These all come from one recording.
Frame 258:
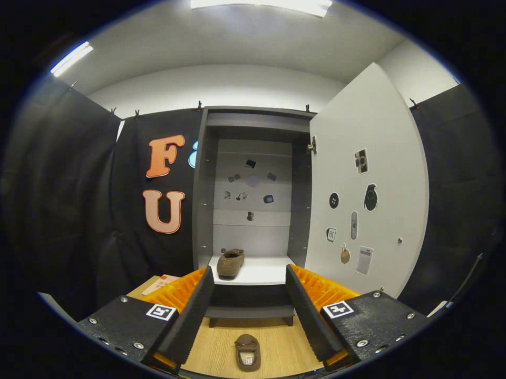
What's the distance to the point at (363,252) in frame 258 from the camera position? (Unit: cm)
The depth is 22.6 cm.
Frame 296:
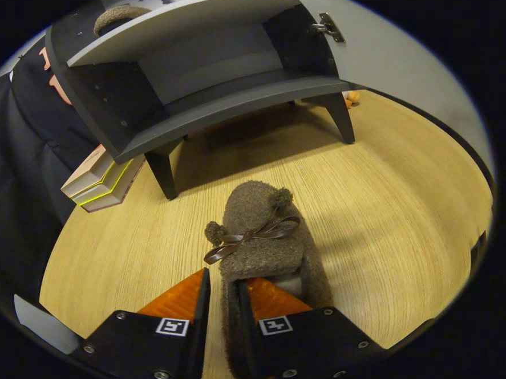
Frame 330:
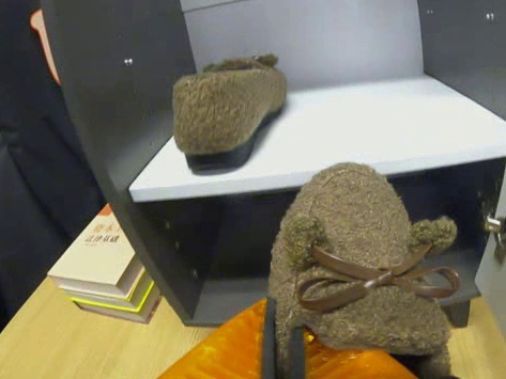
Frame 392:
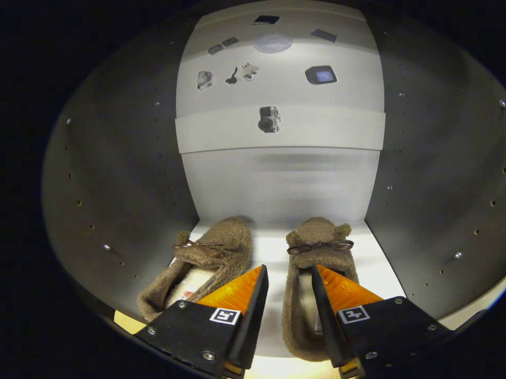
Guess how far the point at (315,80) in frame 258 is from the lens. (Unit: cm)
125.8 cm.
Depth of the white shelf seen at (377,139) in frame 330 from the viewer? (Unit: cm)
That's 27.6 cm.
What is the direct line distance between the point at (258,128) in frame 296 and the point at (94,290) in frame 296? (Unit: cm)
48.0 cm
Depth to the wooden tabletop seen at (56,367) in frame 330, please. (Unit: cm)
Estimated at 43.6 cm.
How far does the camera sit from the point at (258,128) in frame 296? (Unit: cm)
Looks like 39.0 cm.
